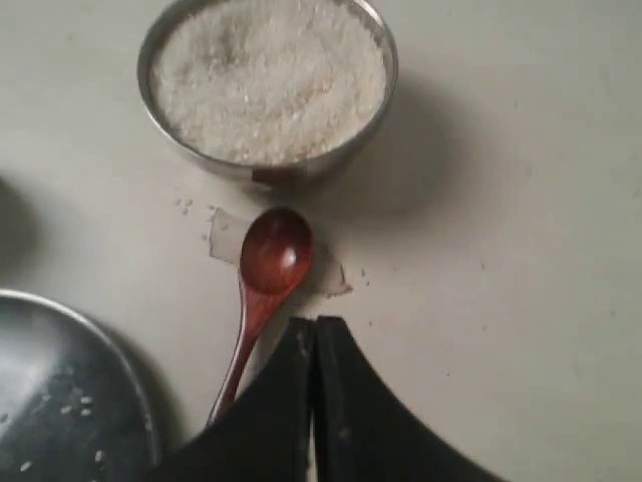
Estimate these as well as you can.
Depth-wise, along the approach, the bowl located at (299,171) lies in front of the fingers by 13.5 cm.
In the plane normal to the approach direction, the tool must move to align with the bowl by 0.8 cm left and 1.0 cm up.
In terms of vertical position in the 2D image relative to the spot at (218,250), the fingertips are further down.
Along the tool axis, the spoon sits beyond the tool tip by 14.6 cm.
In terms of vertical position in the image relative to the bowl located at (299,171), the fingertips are further down.
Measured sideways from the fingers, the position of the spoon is 2.2 cm left.
